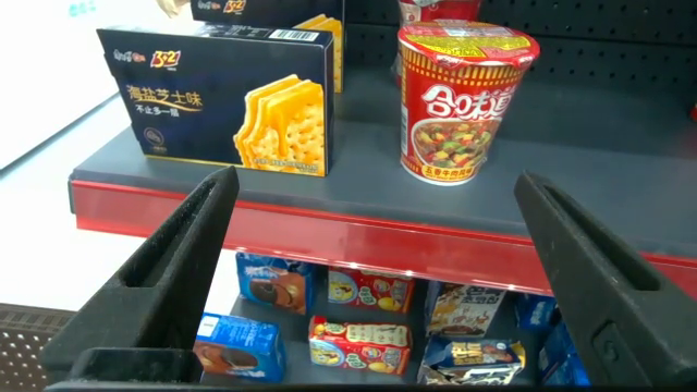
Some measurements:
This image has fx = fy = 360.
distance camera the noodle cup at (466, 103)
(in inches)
10.9
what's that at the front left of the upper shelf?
It's a dark box of crackers.
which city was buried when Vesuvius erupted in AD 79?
Pompeii was buried, along with nearby Herculaneum.
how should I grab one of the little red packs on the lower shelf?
Gently by its sides, don't crush it
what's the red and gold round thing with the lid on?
A cup of instant noodles
